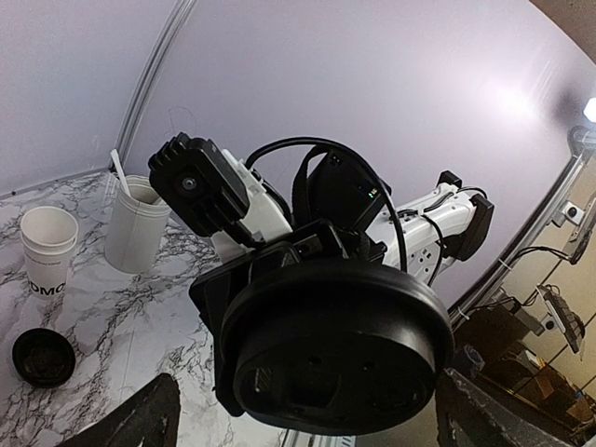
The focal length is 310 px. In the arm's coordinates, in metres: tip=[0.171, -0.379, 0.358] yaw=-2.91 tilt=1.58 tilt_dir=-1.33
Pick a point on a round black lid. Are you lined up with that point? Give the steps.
Round black lid: at (44, 358)
Where the gripper would land if it went straight down: (306, 393)
Error right in the picture ≈ -0.205 m
Error up in the picture ≈ 0.135 m
Picture right, in the arm's axes = (cos(yaw), sin(yaw)) = (cos(-2.91), sin(-2.91)) = (-0.973, -0.230)
Picture up, in the arm's axes = (-sin(yaw), cos(yaw)) = (0.230, -0.973)
Move = error right * picture right + error up * picture up = -0.205 * (-0.973, -0.230) + 0.135 * (0.230, -0.973) = (0.231, -0.084) m
New position = tip + move = (0.171, -0.379) + (0.231, -0.084) = (0.402, -0.463) m
Distance to move = sqrt(0.231^2 + (-0.084)^2) = 0.246 m
Lined up (within 0.02 m)? 0.246 >= 0.02, so no
